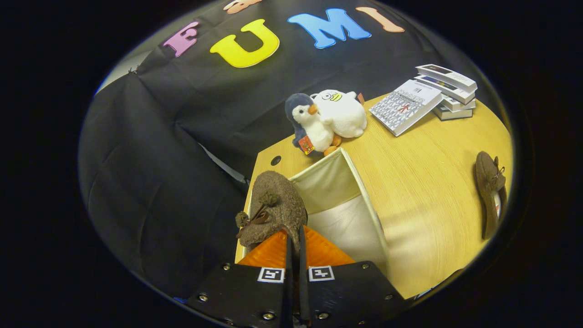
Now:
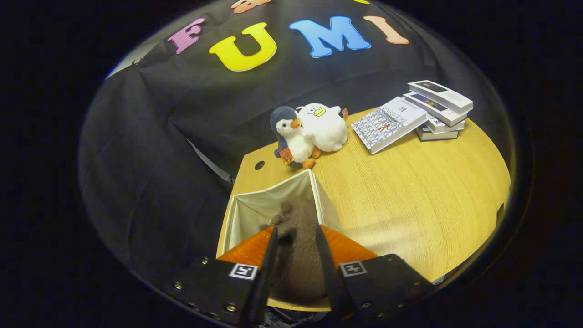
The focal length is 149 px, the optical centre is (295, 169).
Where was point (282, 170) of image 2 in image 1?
[302, 162]
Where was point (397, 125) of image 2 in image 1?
[417, 105]
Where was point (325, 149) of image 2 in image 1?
[346, 135]
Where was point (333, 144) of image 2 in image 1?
[354, 129]
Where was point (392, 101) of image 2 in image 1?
[405, 84]
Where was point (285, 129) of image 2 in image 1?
[303, 116]
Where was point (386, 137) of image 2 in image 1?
[408, 117]
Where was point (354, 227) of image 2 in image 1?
[390, 214]
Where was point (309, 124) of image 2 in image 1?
[327, 110]
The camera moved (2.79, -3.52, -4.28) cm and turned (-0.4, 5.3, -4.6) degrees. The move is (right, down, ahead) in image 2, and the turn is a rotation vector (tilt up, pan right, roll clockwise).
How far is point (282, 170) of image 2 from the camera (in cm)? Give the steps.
In image 1: (302, 162)
Lens distortion: small
With the camera's turn undone = (302, 162) rotated by (0.4, -5.3, 4.6) degrees = (289, 161)
Parallax in y = 161 - 170 = -9 px, too small to triangulate
Depth by eye ≈ 57.6 cm
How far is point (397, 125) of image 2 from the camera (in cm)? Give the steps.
In image 1: (417, 105)
Lens distortion: too large to triangulate
Depth by eye ≈ 36.2 cm
